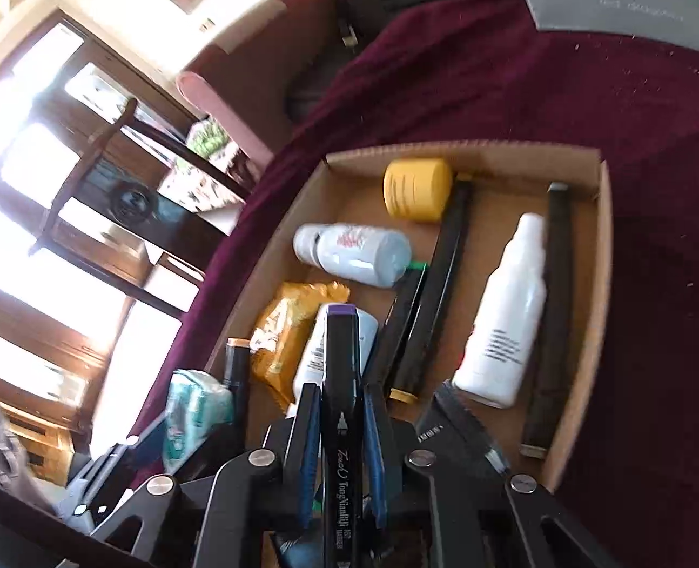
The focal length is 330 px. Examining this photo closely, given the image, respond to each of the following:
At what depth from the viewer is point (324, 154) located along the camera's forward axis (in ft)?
1.011

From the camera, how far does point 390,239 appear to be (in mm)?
178

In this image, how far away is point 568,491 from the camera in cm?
9.8

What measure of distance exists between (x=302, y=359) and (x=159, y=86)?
3290 mm

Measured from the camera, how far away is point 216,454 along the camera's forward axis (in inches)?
5.47

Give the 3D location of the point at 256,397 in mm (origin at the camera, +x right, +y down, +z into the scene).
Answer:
(-57, 69, 191)

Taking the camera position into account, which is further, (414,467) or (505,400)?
(505,400)

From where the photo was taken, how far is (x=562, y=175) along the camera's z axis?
5.80 inches

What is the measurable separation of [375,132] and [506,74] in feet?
0.462

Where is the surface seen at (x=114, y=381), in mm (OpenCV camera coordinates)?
(-1884, 746, 2096)

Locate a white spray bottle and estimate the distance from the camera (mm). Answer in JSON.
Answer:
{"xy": [507, 313], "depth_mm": 127}

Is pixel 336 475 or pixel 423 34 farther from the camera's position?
pixel 423 34

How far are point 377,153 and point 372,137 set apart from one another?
0.088 m

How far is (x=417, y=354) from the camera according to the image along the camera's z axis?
0.492ft

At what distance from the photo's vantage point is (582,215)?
0.479 feet

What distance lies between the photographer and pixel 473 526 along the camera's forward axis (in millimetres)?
51

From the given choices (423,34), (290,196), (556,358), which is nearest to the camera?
(556,358)

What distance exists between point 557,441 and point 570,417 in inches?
0.43

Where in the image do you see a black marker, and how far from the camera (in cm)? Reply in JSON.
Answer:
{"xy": [337, 416], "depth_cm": 10.2}
